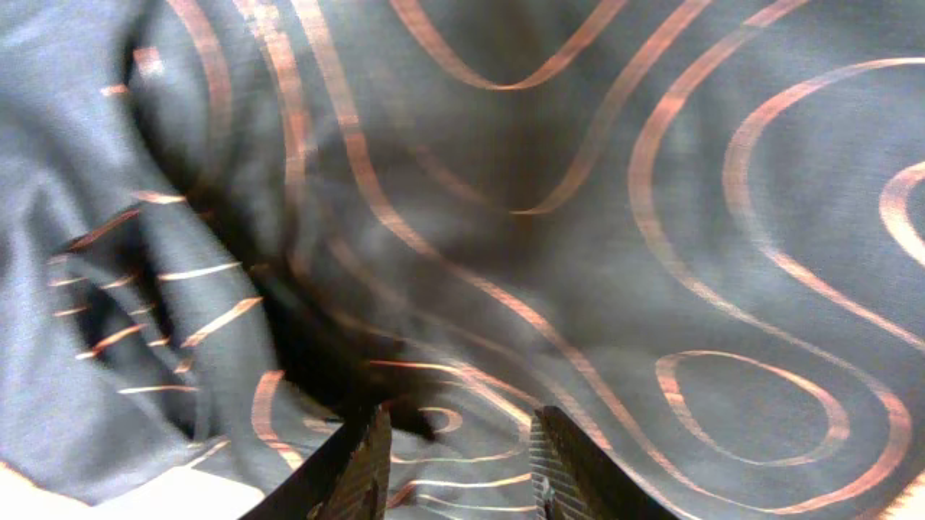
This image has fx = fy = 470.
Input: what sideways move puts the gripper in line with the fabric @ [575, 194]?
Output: Right by 26 mm.
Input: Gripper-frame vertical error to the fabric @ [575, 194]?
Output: Up by 41 mm.
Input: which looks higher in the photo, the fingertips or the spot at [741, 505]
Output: The fingertips.
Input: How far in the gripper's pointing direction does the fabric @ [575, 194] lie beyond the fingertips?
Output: 27 mm.
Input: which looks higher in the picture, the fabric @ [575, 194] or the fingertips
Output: The fabric @ [575, 194].
